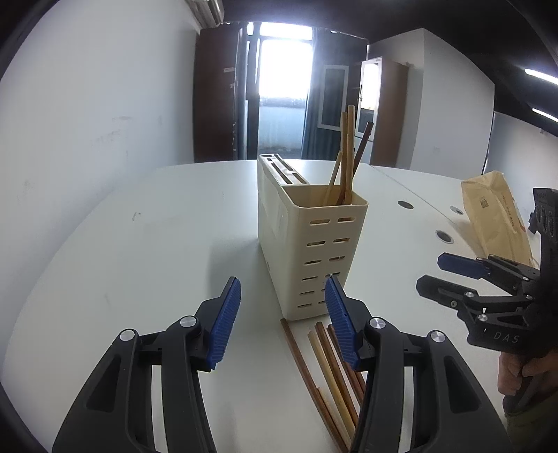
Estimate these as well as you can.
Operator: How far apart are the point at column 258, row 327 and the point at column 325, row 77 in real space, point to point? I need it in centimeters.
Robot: Approximately 318.6 centimeters
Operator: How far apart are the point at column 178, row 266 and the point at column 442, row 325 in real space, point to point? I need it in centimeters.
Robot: Approximately 43.1 centimeters
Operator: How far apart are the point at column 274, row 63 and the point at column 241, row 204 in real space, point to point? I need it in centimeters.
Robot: Approximately 297.9 centimeters
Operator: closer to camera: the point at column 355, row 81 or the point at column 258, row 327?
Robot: The point at column 258, row 327
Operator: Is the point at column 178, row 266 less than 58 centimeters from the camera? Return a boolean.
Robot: True
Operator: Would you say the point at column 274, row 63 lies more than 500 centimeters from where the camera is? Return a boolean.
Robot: False
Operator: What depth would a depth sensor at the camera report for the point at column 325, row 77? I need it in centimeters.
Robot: Approximately 239.2 centimeters
